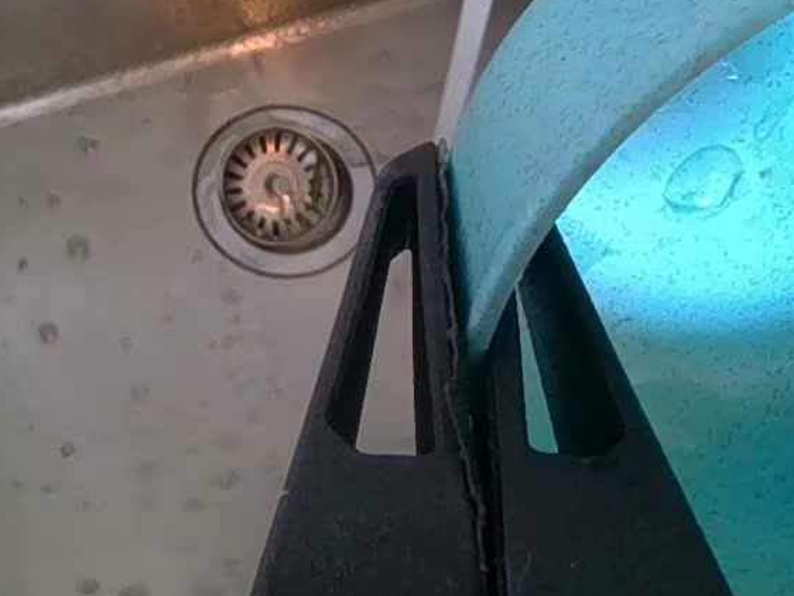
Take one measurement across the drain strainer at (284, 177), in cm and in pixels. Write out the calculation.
Physical size ≈ 11.0 cm
Edge pixels: (255, 270), (306, 110)
Apparent size = √((306 − 255)² + (270 − 110)²) = 168 px
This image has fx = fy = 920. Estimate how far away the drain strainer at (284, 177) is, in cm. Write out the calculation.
Depth = focal length × physical size ÷ apparent size = 920 × 11.0 ÷ 168 = 60.2 cm
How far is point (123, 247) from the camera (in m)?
0.550
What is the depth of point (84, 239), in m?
0.548
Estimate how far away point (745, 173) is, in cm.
15.1
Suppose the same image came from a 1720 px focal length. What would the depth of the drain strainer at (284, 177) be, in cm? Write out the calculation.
Depth = focal length × physical size ÷ apparent size = 1720 × 11.0 ÷ 168 = 112.6 cm
